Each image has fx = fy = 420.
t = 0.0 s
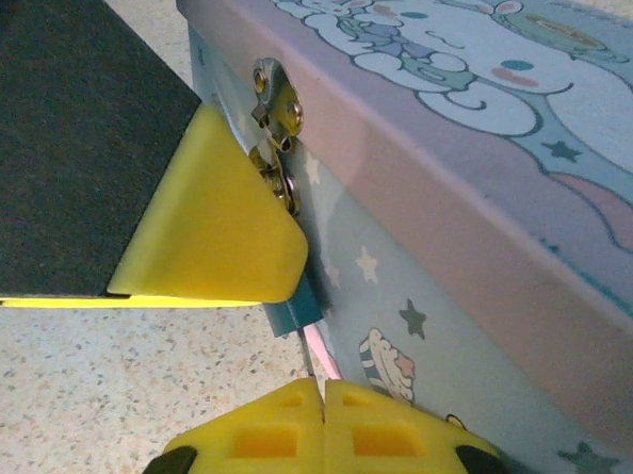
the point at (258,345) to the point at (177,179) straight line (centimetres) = 14
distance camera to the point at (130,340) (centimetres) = 22
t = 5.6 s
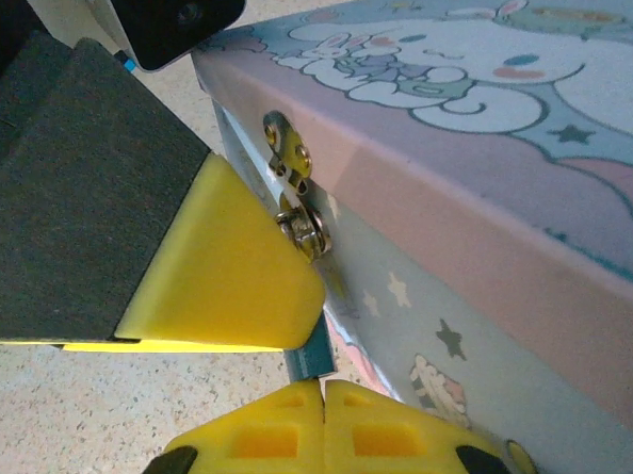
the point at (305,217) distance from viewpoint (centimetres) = 9
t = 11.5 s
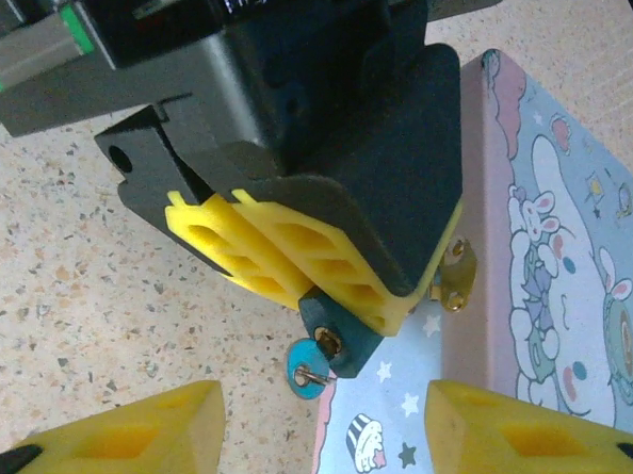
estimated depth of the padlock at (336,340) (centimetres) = 10
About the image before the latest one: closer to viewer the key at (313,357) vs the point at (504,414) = point at (504,414)
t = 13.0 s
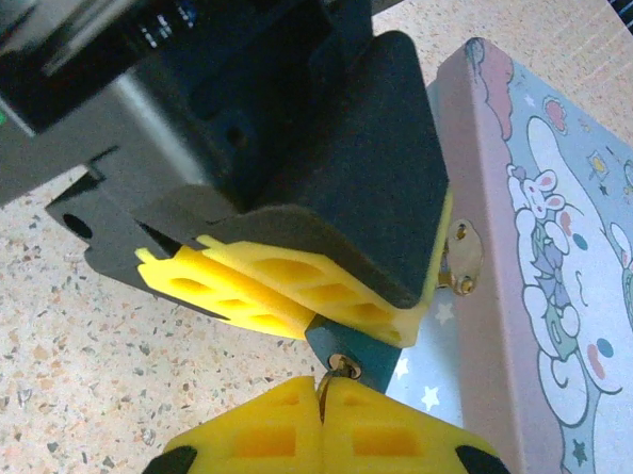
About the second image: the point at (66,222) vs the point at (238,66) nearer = point at (66,222)
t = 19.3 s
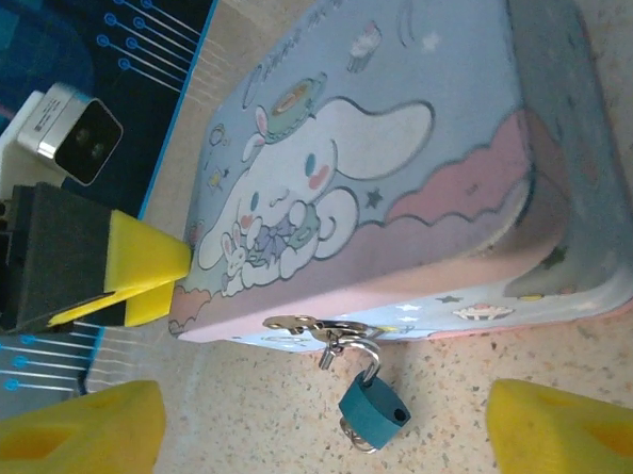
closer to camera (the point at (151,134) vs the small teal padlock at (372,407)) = small teal padlock at (372,407)
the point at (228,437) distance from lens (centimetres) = 26
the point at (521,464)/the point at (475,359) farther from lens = point at (475,359)
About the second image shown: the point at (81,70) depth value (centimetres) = 7
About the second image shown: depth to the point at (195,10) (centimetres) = 13
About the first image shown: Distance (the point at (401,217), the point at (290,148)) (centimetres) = 4
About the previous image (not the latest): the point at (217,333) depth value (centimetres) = 17
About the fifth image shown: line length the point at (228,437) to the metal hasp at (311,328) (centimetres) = 17
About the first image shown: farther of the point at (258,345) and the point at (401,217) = point at (258,345)
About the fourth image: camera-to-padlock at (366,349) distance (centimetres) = 9
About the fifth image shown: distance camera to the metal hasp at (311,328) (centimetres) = 14
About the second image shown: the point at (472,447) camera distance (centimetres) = 6
